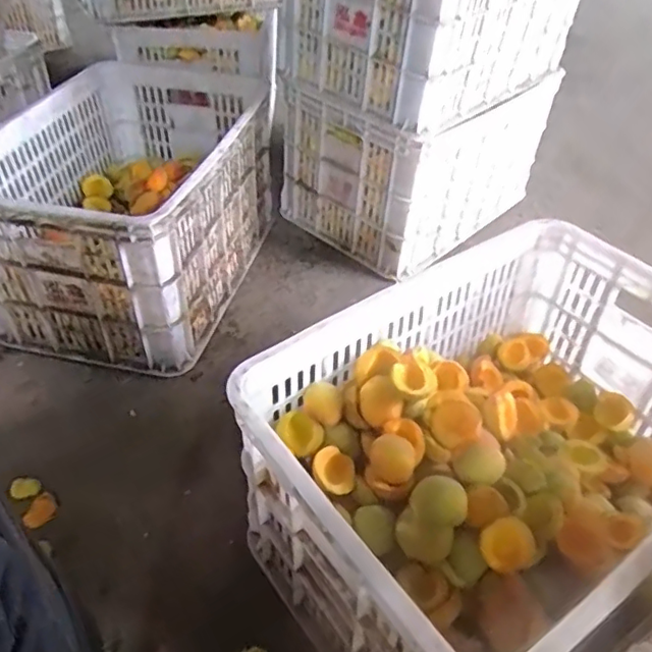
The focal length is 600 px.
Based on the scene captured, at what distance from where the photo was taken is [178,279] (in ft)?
2.80

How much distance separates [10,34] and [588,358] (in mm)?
1419

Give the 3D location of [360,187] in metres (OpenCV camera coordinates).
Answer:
(0.061, -0.246, 1.065)

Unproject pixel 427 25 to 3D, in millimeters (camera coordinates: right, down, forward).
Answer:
(141, -418, 832)

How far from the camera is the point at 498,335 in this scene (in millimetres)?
846

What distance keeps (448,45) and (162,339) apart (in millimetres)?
596

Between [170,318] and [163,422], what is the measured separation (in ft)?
0.78

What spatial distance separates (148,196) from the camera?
1144 millimetres

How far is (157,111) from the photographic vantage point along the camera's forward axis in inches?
47.10

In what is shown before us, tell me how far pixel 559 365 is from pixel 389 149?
1.412 ft

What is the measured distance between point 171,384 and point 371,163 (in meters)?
0.50

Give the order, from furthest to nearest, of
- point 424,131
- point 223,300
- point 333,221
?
point 333,221
point 223,300
point 424,131

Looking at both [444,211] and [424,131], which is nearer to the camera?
[424,131]

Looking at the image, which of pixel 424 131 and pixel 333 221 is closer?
pixel 424 131

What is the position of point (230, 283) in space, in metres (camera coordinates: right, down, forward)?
(-0.173, -0.077, 1.086)

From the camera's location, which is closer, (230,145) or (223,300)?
(230,145)

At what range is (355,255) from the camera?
3.746ft

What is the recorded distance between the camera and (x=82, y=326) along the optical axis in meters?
0.93

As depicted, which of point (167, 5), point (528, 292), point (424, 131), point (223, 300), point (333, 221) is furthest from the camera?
point (167, 5)

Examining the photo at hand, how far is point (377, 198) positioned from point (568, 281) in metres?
0.39

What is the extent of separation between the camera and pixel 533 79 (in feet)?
3.62

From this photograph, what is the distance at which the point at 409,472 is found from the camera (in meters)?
0.61

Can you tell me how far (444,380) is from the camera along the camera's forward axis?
658mm
